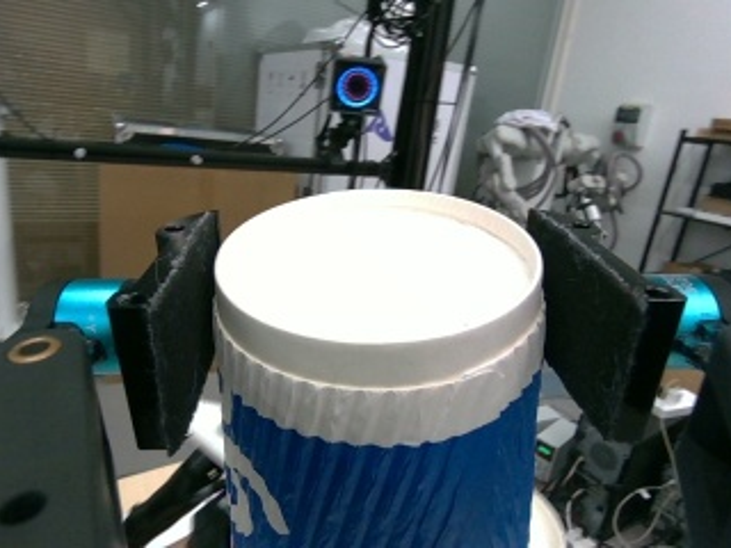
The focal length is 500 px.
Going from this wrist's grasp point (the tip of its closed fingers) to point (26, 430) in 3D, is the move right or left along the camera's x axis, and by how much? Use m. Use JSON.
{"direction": "left", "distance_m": 0.039}

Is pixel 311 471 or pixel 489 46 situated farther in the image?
pixel 489 46

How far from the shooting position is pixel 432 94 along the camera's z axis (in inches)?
52.52

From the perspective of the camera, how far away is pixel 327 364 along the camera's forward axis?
0.071 meters

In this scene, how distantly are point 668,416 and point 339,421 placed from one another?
1.818 metres

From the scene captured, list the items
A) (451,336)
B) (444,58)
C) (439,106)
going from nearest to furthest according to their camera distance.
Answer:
1. (451,336)
2. (444,58)
3. (439,106)

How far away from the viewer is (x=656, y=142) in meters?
3.036

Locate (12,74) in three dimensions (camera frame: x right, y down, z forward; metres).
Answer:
(-1.401, -0.794, 1.869)

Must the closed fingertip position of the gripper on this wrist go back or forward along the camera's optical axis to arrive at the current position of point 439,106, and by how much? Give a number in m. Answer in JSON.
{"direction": "forward", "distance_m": 1.333}

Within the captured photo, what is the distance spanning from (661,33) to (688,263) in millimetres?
1349

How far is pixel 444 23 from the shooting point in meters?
1.281

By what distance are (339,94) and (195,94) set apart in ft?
4.436

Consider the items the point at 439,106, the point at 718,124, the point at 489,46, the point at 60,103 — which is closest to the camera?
the point at 439,106

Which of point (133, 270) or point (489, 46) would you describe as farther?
point (489, 46)

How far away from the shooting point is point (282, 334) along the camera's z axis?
0.238ft

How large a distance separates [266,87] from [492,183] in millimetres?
1313

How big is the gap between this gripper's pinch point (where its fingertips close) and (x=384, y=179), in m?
1.335

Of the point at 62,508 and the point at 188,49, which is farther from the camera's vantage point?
the point at 188,49

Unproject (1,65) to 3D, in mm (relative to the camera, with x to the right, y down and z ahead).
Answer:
(-1429, -821, 1844)

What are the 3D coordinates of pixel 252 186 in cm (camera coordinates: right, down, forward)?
(-44.2, -34.2, 191.2)

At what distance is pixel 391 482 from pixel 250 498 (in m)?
0.028

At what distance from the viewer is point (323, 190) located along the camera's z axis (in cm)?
198.4

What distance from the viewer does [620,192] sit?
3124 mm

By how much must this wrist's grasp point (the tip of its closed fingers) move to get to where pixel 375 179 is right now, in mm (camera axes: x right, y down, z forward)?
(26, -280, 1329)

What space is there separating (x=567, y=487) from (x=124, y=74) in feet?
7.632

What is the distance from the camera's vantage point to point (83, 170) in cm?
211.4

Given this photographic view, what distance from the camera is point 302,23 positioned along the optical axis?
7.870 ft
